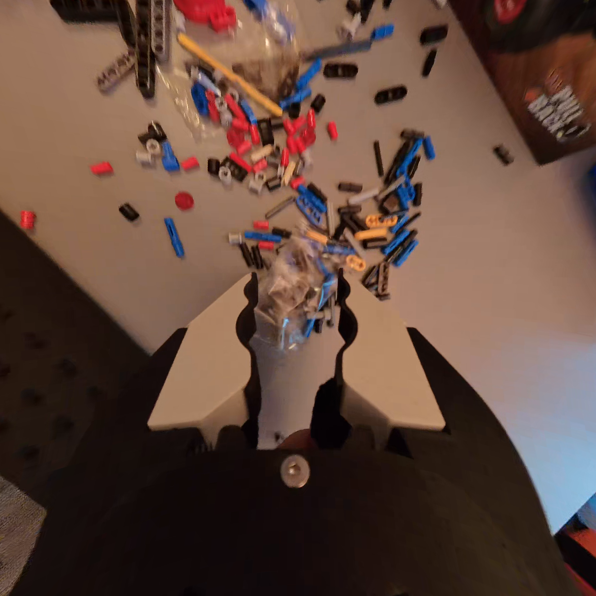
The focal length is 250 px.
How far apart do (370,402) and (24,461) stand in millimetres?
198

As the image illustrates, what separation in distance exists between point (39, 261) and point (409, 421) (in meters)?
0.200

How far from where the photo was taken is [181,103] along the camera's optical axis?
15.5cm

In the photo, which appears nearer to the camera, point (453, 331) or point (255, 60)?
point (255, 60)

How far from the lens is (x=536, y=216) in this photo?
0.203 meters

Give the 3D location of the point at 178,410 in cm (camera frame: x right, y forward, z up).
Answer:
(-3.1, 6.4, -2.9)

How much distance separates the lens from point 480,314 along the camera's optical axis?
20.2 centimetres

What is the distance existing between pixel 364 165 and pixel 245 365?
0.542 ft

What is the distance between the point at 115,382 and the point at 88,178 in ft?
0.405

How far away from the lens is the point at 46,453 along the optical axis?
14.1cm

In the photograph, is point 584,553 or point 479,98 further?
point 584,553

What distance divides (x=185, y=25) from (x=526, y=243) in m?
0.287

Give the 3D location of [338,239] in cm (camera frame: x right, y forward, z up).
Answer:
(2.8, 17.5, 4.1)

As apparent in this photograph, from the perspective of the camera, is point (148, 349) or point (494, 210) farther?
point (494, 210)

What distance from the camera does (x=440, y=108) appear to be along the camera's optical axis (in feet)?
0.601

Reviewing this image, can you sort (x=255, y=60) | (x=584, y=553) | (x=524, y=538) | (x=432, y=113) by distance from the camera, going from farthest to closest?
(x=584, y=553)
(x=432, y=113)
(x=255, y=60)
(x=524, y=538)

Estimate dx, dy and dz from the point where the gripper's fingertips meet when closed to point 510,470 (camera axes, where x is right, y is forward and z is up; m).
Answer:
(0.045, -0.099, -0.052)

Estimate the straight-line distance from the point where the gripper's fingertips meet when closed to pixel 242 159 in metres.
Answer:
0.083

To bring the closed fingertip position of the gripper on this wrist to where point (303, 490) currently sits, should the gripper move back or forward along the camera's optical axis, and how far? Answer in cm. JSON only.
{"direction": "back", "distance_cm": 10.6}

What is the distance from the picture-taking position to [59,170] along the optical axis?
14.8cm

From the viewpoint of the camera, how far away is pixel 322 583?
0.122 feet

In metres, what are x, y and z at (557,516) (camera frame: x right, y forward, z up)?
(0.240, 0.232, -0.202)

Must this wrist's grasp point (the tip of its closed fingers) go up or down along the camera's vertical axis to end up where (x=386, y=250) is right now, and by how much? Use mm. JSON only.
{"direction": "up", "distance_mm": 20}

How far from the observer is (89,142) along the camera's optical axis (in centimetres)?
14.9

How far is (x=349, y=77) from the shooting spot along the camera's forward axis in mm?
169

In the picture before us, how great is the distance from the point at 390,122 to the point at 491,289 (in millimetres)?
150

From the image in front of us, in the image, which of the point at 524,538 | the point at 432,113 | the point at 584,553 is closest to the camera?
the point at 524,538
